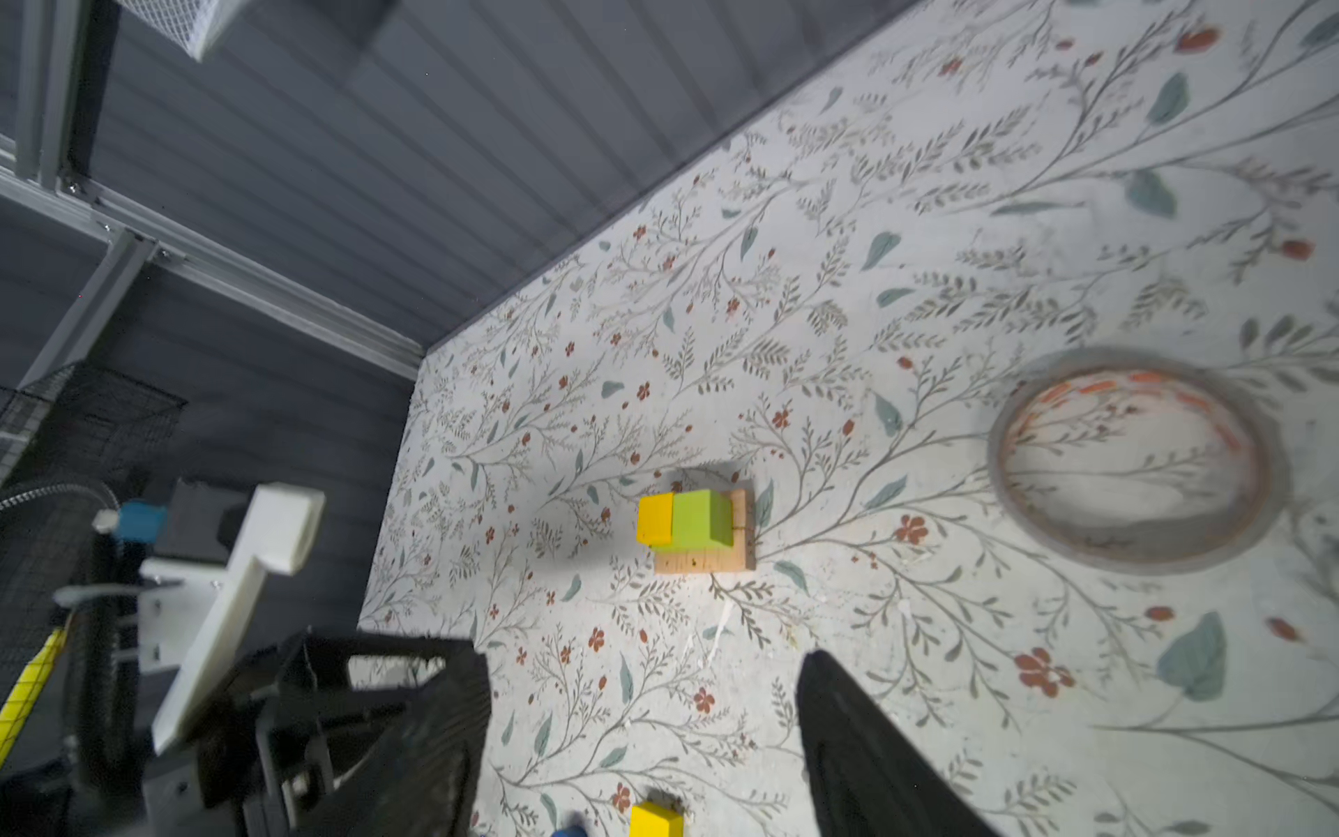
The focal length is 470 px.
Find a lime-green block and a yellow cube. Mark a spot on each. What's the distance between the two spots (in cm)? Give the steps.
Lime-green block: at (704, 513), depth ≈ 29.9 cm
Yellow cube: at (657, 507), depth ≈ 32.4 cm
Offset in the image plane ≈ 2.9 cm
Depth offset = 32.4 − 29.9 = 2.5 cm
Distance = √(offset in the image plane² + depth offset²) = √(2.9² + 2.5²) = 3.8 cm
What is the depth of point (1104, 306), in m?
0.239
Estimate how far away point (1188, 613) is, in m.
0.189
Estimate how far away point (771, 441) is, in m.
0.336
